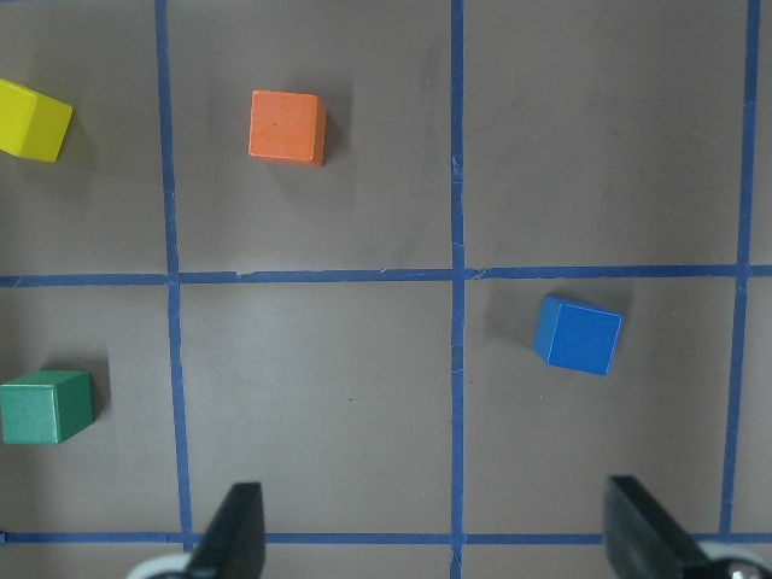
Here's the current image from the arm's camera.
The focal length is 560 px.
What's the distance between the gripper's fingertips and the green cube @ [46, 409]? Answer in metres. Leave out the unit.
0.409
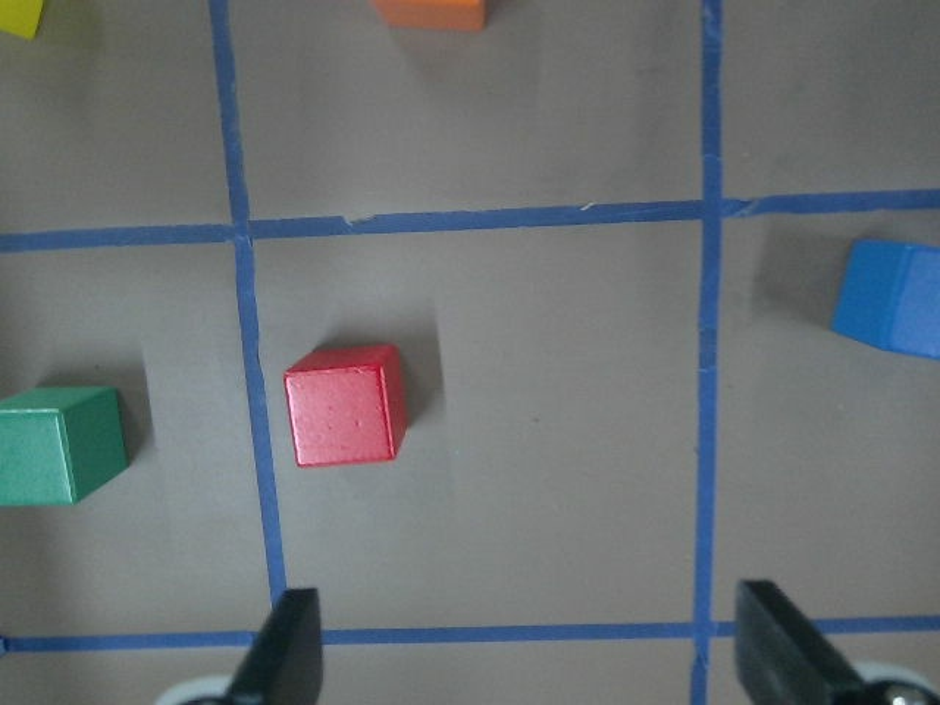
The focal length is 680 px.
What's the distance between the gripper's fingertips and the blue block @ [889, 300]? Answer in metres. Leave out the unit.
0.249
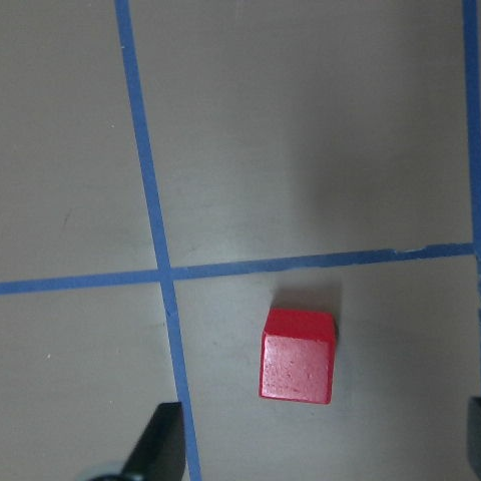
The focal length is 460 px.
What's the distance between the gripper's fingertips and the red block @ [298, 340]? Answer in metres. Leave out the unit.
0.145
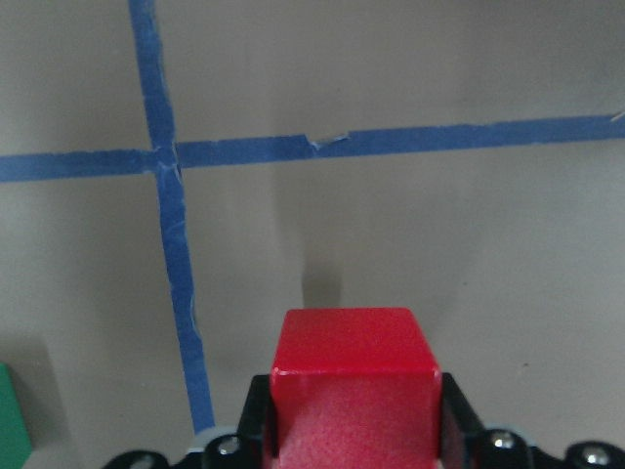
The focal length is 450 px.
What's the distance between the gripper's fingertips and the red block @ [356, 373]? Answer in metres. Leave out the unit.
0.032
